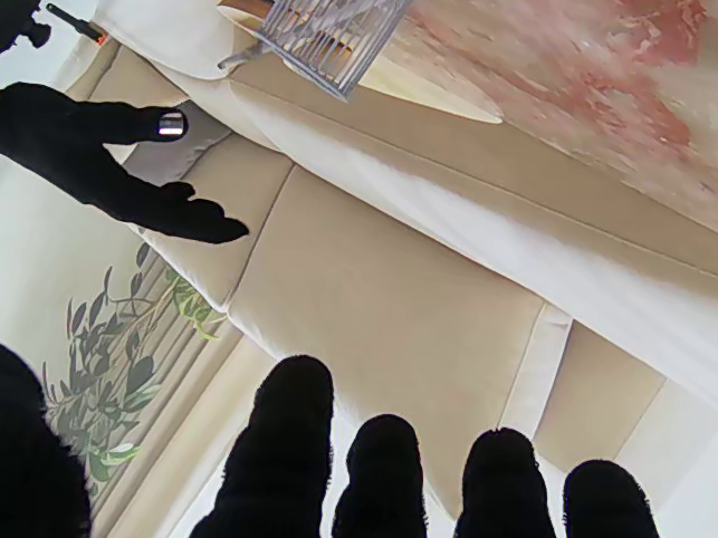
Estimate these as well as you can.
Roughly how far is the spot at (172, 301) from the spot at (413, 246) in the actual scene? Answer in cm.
38.8
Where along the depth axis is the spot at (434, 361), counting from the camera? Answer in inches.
24.9
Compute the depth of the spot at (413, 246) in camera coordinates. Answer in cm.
69.8
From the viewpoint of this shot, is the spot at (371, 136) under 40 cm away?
No.
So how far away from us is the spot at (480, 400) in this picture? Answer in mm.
595
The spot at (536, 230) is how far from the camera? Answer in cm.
61.8
